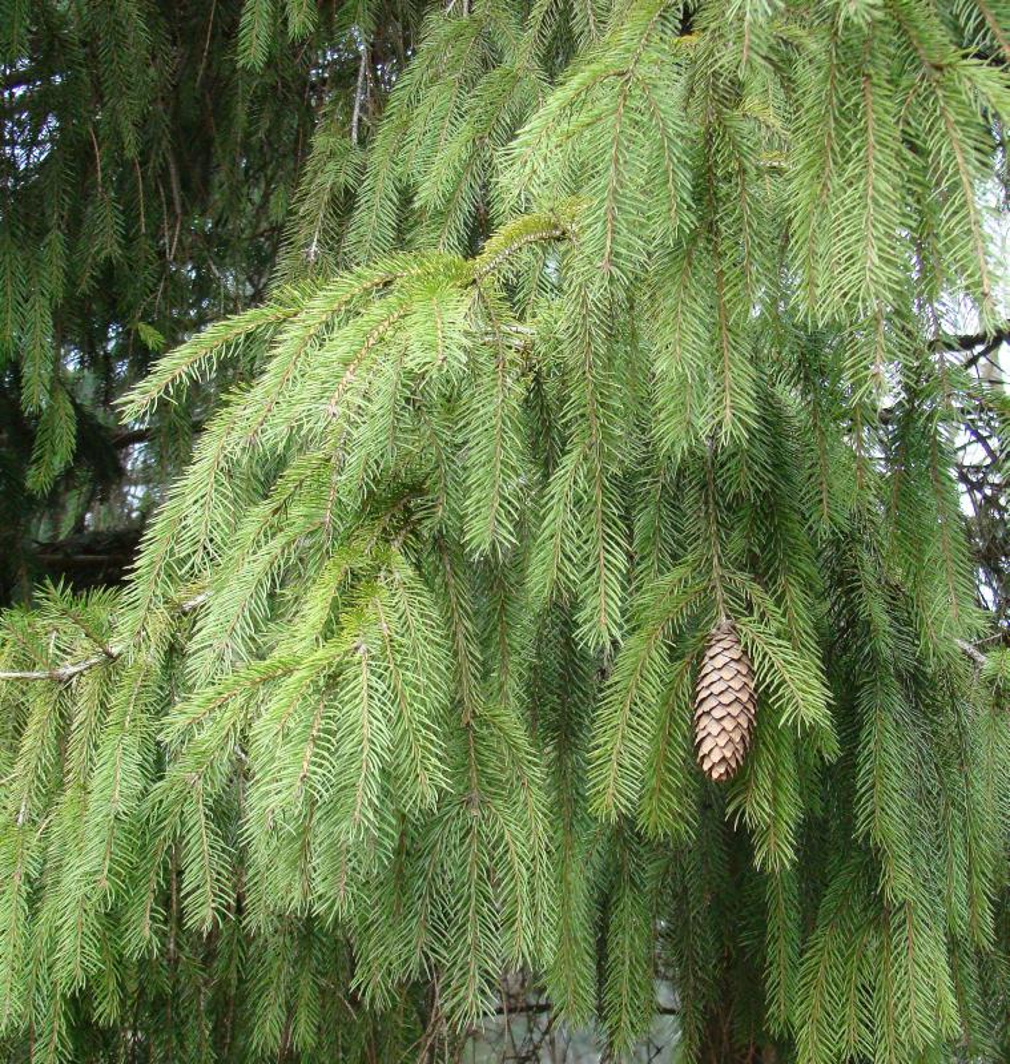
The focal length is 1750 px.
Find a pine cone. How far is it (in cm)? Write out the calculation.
Position in the image: (724, 705)
Edges: (720, 781), (728, 621)
Size in pixels = √((728 - 720)² + (781 - 621)²) = 160 px
Actual size ≈ 12.3 cm
Depth = focal length × actual size / size in pixels = 1750 × 12.3 / 160 = 134.5 cm
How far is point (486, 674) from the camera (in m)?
1.485
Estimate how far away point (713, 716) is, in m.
1.341
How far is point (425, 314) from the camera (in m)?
1.341
